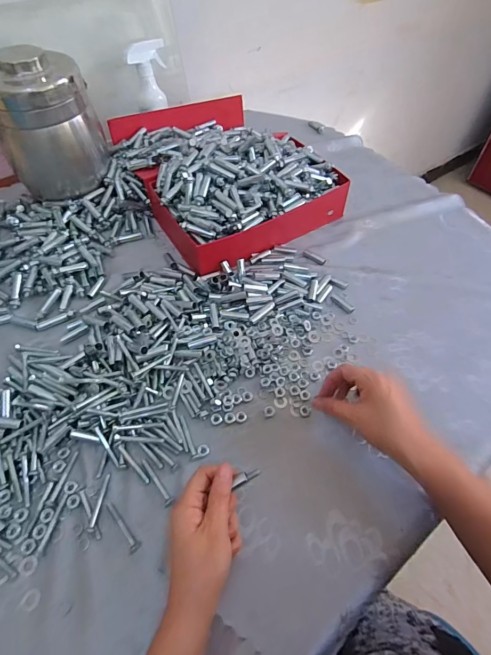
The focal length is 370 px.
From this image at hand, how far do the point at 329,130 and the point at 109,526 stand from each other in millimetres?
863

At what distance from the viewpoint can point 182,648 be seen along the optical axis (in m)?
0.302

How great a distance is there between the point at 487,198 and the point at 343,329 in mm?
1983

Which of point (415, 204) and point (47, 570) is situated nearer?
point (47, 570)

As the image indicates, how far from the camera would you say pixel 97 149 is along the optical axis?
632 millimetres

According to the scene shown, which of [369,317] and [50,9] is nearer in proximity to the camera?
[369,317]

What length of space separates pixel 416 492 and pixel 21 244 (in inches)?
25.58

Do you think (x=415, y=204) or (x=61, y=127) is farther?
(x=415, y=204)

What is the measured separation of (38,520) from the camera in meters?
0.405

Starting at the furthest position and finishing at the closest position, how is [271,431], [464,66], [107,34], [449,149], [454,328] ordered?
1. [449,149]
2. [464,66]
3. [107,34]
4. [454,328]
5. [271,431]

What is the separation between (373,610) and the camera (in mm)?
527

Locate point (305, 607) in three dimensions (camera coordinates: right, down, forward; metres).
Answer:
(0.057, 0.259, 0.371)

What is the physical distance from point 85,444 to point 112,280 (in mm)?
248

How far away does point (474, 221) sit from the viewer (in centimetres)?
67.0

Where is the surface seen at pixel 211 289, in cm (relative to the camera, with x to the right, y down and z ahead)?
(-5.0, -5.9, 55.3)

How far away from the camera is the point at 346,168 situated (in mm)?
765

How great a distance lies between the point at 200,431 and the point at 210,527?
0.128 metres

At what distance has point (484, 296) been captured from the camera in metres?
0.552

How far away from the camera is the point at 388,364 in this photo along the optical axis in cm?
50.2

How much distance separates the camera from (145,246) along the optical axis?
62.6 centimetres

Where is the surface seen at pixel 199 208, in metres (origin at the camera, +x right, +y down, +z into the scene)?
(-0.068, -0.179, 0.537)

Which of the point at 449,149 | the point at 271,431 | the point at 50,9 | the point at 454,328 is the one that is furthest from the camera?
the point at 449,149

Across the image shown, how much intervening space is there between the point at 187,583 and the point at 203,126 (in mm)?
773
